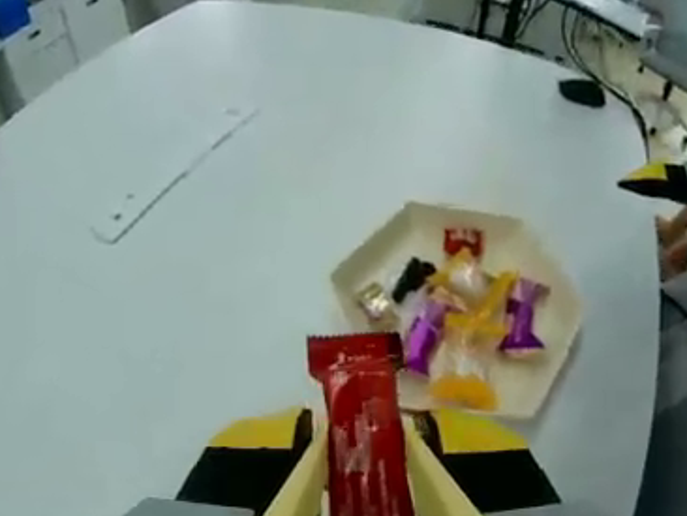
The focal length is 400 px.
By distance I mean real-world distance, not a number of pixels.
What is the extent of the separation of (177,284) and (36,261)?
8.60 inches

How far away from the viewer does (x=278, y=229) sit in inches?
15.78

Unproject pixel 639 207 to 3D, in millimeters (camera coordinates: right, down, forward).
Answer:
(388, -63, 414)

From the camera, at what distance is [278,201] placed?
42.5cm

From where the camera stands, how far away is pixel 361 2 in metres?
2.942

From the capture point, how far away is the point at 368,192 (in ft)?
1.412

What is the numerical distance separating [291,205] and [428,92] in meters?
0.308

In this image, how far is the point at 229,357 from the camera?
319 mm

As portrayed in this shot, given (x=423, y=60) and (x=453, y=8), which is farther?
(x=453, y=8)

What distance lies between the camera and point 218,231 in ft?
1.317

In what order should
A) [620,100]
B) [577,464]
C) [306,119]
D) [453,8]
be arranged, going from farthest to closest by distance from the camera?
[453,8], [620,100], [306,119], [577,464]

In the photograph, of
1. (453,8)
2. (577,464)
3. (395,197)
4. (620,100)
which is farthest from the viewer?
(453,8)

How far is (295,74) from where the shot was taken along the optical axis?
608 mm

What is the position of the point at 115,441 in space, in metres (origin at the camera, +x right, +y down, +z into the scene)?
(-0.193, 0.156, 0.268)

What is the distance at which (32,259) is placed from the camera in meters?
0.384

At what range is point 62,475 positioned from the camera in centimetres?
24.2

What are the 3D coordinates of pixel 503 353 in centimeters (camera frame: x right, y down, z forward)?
(13.2, 8.0, 30.3)

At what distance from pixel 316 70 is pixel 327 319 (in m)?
0.461

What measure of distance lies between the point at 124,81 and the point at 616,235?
86.3 centimetres

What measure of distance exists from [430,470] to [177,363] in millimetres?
292

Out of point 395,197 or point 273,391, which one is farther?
point 395,197

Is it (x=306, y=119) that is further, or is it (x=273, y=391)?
(x=306, y=119)

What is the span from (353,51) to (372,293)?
52.1 cm
